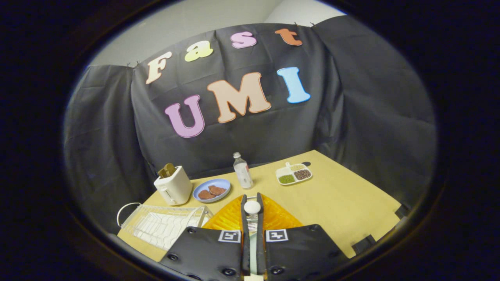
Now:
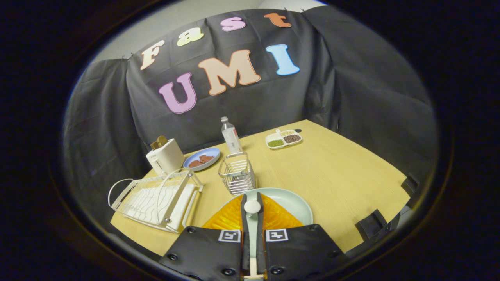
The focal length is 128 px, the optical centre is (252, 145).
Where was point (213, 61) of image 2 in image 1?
[222, 84]
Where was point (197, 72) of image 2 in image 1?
[206, 95]
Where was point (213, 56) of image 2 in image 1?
[222, 78]
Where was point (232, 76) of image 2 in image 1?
[242, 103]
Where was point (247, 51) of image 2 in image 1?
[258, 74]
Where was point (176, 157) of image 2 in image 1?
[184, 186]
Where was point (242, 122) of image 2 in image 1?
[251, 151]
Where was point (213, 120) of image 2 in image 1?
[221, 147]
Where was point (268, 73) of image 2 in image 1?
[279, 100]
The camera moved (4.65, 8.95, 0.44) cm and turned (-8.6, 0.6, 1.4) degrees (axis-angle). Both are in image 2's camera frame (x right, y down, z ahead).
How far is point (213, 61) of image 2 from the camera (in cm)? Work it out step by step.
Match in image 1: (222, 84)
Lens distortion: too large to triangulate
Depth by eye: about 61.4 cm
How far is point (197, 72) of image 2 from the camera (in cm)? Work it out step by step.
Match in image 1: (206, 95)
Lens distortion: too large to triangulate
Depth by eye: about 64.5 cm
